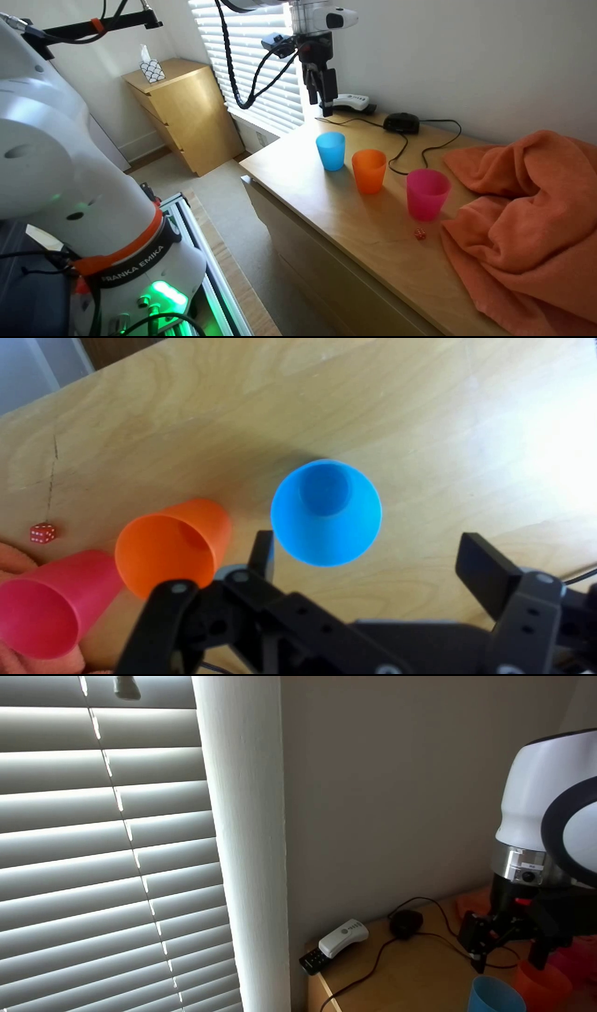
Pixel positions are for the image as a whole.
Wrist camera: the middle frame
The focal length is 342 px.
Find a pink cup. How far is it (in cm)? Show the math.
Position in the image: (88, 590)
Edges: (43, 565), (75, 646)
Size in the image = √((75 - 43)² + (646 - 565)²) = 87 px
True size ≈ 7.3 cm
Depth = focal length · true size / size in the image = 342 · 7.3 / 87 = 28.7 cm
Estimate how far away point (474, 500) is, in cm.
31.0
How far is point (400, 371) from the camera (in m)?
0.28
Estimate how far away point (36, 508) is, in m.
0.34
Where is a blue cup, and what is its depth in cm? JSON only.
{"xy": [326, 534], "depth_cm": 28.5}
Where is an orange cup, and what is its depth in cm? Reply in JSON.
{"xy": [163, 552], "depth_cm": 29.7}
